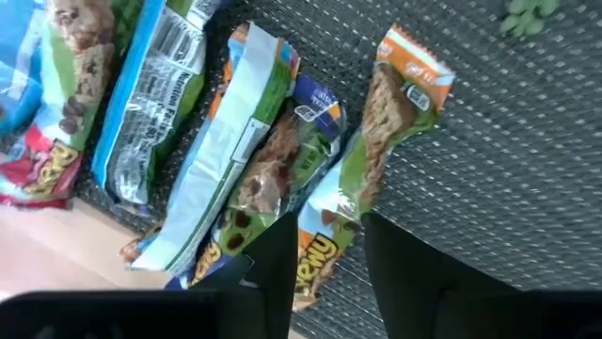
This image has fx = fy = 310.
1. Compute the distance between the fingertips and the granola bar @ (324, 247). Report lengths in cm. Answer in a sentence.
From the end effector fingertips to the granola bar @ (324, 247) it is 3.0 centimeters.
